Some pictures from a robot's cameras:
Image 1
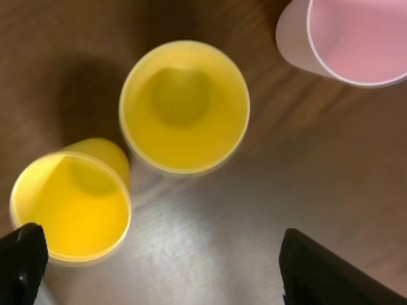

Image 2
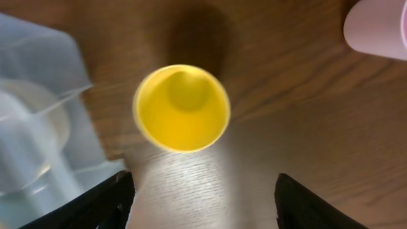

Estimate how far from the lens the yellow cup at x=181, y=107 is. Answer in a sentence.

The distance from the camera to the yellow cup at x=181, y=107 is 25.0 cm.

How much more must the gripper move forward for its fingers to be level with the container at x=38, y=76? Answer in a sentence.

The gripper's remaining advance to be level with the container at x=38, y=76 is 16.3 cm.

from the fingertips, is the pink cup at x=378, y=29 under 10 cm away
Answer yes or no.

no

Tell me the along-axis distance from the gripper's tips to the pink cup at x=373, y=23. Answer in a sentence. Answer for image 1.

The gripper's remaining advance to be level with the pink cup at x=373, y=23 is 14.9 cm.

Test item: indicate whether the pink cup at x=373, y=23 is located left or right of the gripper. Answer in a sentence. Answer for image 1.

Relative to the gripper, the pink cup at x=373, y=23 is on the right.

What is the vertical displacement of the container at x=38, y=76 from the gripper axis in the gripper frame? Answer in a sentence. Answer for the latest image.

Aligning the fingers with the container at x=38, y=76, as seen in the wrist camera, takes a vertical move of 1.1 cm up.

